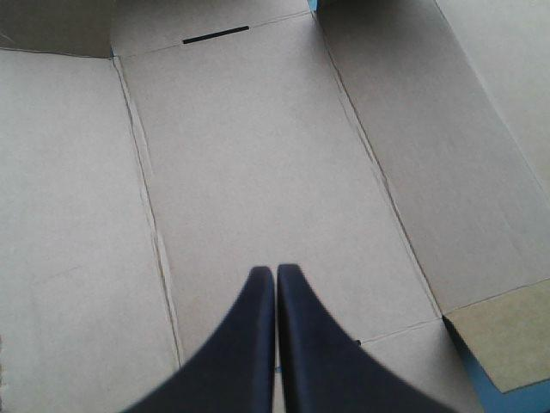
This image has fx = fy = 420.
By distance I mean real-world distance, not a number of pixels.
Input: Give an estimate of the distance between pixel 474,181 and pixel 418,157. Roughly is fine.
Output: Estimated: 5 centimetres.
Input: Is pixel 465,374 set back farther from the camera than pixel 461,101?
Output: no
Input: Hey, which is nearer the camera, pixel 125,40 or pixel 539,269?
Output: Pixel 539,269, by the look of it.
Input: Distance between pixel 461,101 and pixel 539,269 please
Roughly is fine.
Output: It's about 15 centimetres.
